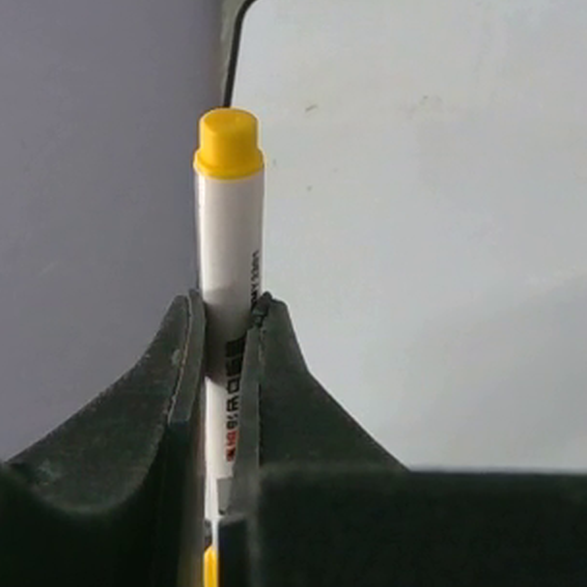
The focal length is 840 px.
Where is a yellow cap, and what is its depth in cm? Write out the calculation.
Pixel: (224, 157)
Opposite edges: (229, 109), (229, 178)
Size in pixels = 178 - 109 = 69 px
Actual size ≈ 1.0 cm
Depth = focal length * actual size / size in pixels = 840 * 1.0 / 69 = 12.2 cm
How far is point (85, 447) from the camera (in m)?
0.083
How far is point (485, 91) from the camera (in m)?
0.449
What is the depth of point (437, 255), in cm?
44.8
